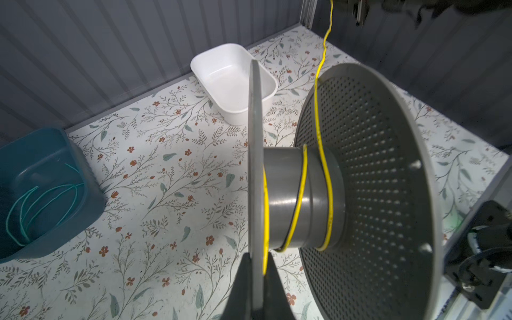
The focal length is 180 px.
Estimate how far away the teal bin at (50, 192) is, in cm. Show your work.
Actual span ≈ 24.5 cm
Edges: (52, 128), (52, 251)
Span in pixels = 251 − 128 = 123 px
Depth = focal length × actual span ÷ span in pixels = 180 × 24.5 ÷ 123 = 35.9 cm
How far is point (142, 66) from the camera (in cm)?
51.1
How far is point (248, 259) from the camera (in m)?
0.09
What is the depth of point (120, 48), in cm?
45.3
